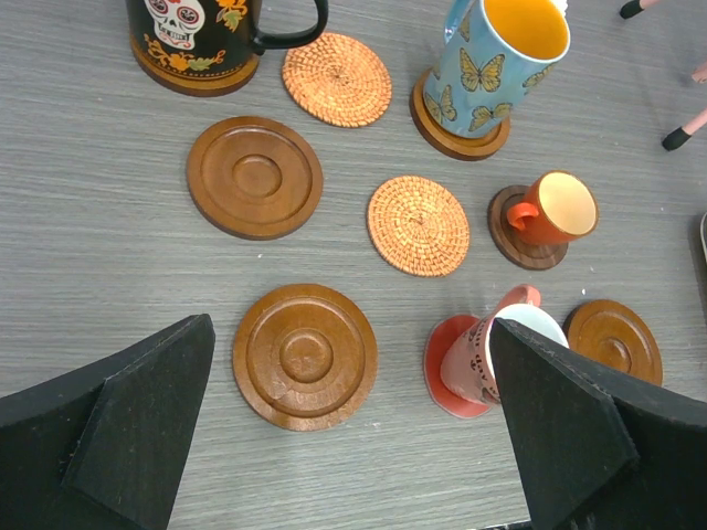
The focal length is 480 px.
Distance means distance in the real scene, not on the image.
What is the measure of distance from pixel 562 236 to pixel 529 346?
0.327 m

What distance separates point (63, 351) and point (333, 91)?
1.013ft

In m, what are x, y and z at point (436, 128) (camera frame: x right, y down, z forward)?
(0.081, -0.133, 0.464)

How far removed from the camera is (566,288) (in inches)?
18.10

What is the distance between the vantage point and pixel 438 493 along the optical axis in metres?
0.360

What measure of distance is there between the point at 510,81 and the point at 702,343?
0.347m

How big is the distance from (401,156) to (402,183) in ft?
0.114

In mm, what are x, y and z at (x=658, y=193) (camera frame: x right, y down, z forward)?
(356, -83, 547)

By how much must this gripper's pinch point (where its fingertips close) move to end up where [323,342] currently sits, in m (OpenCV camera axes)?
(-0.022, 0.041, 0.215)

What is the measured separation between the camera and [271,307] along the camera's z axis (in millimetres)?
357

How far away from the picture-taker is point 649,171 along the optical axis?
55.4 cm

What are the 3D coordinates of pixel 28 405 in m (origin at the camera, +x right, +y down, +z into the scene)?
(-0.053, 0.023, 0.078)

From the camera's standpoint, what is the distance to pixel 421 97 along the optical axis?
0.468 m

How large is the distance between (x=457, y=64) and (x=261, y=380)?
1.001 ft

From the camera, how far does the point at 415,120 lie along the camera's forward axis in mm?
467

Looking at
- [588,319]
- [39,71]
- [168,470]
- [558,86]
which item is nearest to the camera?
[168,470]

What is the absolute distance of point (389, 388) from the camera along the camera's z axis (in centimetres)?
37.5

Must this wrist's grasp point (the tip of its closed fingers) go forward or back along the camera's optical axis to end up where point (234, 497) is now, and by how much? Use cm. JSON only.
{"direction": "forward", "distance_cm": 16.9}

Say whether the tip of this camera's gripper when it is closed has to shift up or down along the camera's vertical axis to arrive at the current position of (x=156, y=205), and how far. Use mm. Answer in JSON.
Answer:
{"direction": "up", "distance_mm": 64}

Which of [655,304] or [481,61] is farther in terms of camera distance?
[655,304]

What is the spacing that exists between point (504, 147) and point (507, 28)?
0.391ft

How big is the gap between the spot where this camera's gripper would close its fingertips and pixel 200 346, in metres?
0.044

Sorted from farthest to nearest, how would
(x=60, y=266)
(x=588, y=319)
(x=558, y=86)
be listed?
1. (x=558, y=86)
2. (x=588, y=319)
3. (x=60, y=266)

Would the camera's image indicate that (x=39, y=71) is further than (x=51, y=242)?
Yes

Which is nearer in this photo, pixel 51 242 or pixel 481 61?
pixel 51 242

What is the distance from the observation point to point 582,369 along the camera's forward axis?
0.315 feet

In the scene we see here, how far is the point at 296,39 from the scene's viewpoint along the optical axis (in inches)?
15.38
